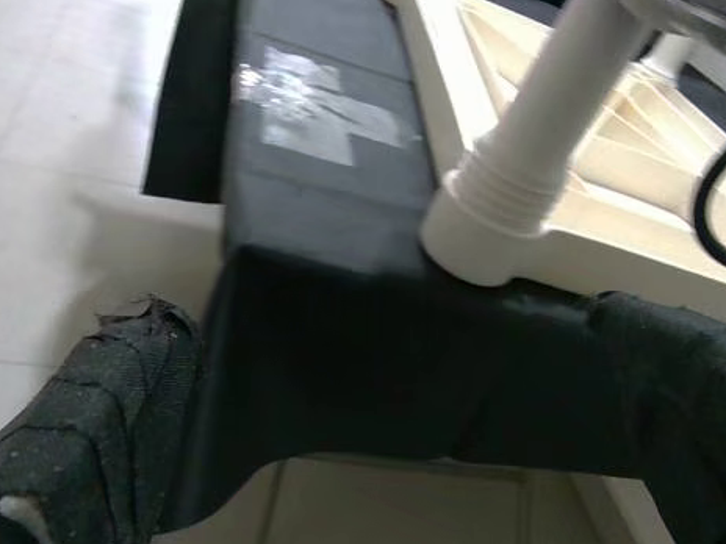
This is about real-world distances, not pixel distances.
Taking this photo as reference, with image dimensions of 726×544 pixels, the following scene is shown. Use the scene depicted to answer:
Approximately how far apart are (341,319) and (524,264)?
104mm

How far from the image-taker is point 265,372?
29.7 centimetres

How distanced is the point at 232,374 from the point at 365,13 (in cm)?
42.6

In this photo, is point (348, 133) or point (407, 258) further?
point (348, 133)

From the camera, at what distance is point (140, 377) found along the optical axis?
78 millimetres

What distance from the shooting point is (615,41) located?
258mm

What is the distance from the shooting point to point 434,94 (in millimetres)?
450

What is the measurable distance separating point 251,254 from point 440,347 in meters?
0.100

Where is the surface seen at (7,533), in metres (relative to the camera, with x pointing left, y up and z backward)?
(0.032, -0.024, -0.057)

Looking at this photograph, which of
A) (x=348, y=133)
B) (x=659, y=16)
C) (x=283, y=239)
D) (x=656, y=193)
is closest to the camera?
(x=659, y=16)

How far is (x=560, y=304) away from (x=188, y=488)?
209mm

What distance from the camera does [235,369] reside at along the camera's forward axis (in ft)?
0.960

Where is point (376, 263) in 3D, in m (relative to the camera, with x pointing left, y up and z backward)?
(-0.006, 0.004, -0.300)

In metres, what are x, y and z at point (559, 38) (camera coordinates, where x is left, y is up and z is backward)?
(-0.085, 0.102, -0.274)

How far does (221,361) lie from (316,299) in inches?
2.10

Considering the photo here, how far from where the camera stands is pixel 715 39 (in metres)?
0.213

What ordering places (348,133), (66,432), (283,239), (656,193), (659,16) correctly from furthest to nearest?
1. (656,193)
2. (348,133)
3. (283,239)
4. (659,16)
5. (66,432)

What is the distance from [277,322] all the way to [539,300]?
136mm

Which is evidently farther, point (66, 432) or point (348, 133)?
point (348, 133)

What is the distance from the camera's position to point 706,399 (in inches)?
2.99

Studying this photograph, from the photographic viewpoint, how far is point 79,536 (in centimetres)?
6.5

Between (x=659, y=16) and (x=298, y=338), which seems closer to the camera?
(x=659, y=16)

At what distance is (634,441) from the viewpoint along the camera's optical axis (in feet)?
0.304
